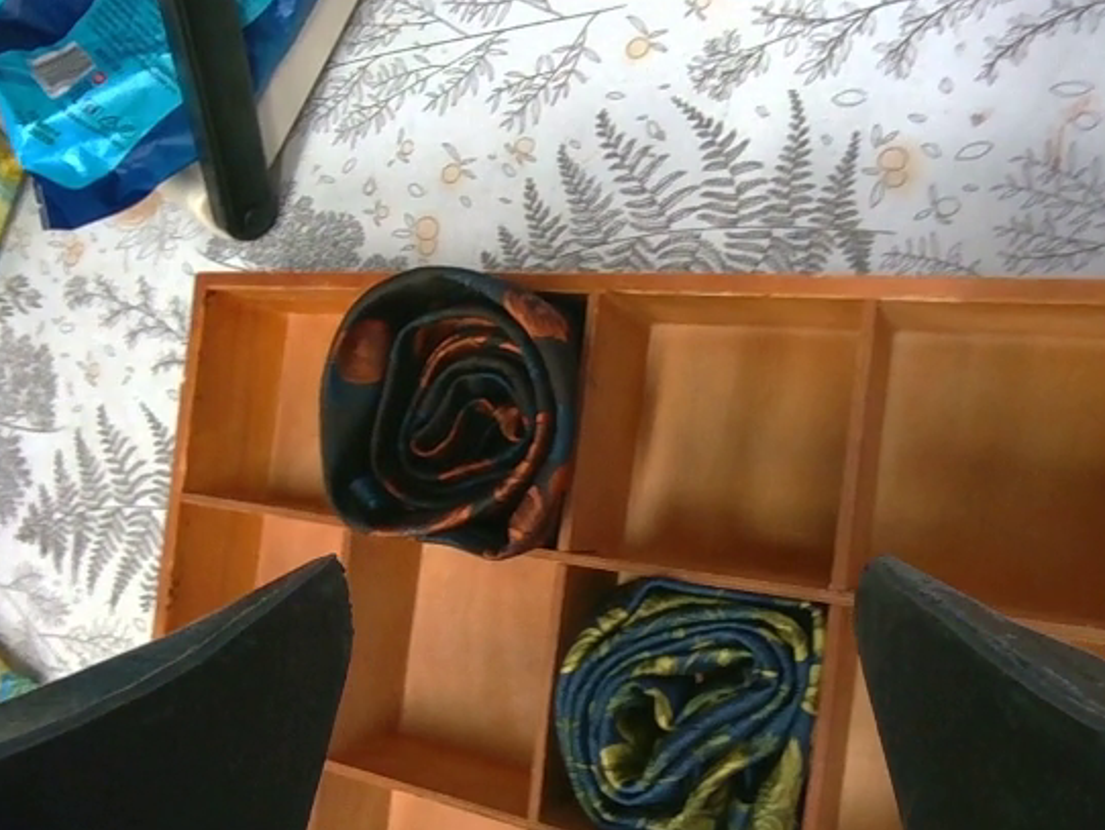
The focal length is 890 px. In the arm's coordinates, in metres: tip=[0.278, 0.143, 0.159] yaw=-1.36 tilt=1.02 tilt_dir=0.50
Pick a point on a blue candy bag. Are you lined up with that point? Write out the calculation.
Blue candy bag: pixel (41, 31)
Spot straight below the gripper: (801, 559)
Offset right in the picture ≈ -0.287 m
Offset up in the picture ≈ 0.215 m
Picture right, in the arm's axes = (cos(yaw), sin(yaw)) = (cos(-1.36), sin(-1.36)) = (0.209, -0.978)
Picture up, in the arm's axes = (-sin(yaw), cos(yaw)) = (0.978, 0.209)
Move = offset right · picture right + offset up · picture up = -0.287 · (0.209, -0.978) + 0.215 · (0.978, 0.209) = (0.150, 0.326) m
New position = tip + move = (0.278, 0.143) + (0.150, 0.326) = (0.428, 0.469) m
Distance to move = √(0.150² + 0.326²) = 0.359 m
Lined up (within 0.02 m)? 0.359 ≥ 0.02, so no
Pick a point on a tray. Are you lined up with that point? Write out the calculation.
Tray: pixel (977, 427)
Spot straight below the gripper: (801, 559)
Offset right in the picture ≈ 0.054 m
Offset up in the picture ≈ 0.039 m
Picture right, in the arm's axes = (cos(yaw), sin(yaw)) = (cos(-1.36), sin(-1.36)) = (0.209, -0.978)
Picture up, in the arm's axes = (-sin(yaw), cos(yaw)) = (0.978, 0.209)
Move = offset right · picture right + offset up · picture up = 0.054 · (0.209, -0.978) + 0.039 · (0.978, 0.209) = (0.049, -0.045) m
New position = tip + move = (0.278, 0.143) + (0.049, -0.045) = (0.327, 0.098) m
Distance to move = √(0.049² + (-0.045)²) = 0.067 m
Lined up (within 0.02 m)? 0.067 ≥ 0.02, so no
